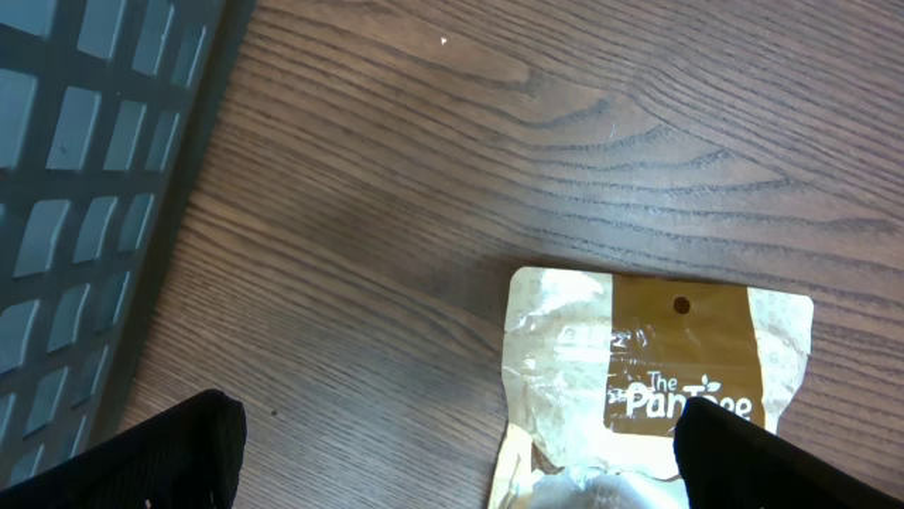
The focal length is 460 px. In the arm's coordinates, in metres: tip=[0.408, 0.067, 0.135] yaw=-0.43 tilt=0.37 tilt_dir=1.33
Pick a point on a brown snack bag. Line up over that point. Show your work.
Brown snack bag: pixel (626, 345)
Where the gripper would land: (471, 295)
Gap right in the image ≈ 0.065 m
Gap up in the image ≈ -0.011 m
Image right, in the arm's axes = (cos(yaw), sin(yaw)) = (cos(-0.43), sin(-0.43)) = (0.909, -0.417)
Image up, in the arm's axes = (-sin(yaw), cos(yaw)) = (0.417, 0.909)
Move = gap right × image right + gap up × image up = 0.065 × (0.909, -0.417) + (-0.011) × (0.417, 0.909) = (0.054, -0.037) m
Goal = tip + move = (0.408, 0.067) + (0.054, -0.037) = (0.462, 0.030) m
Distance to move = √(0.054² + (-0.037)²) = 0.065 m
Already lined up (within 0.02 m)? 0.065 ≥ 0.02, so no
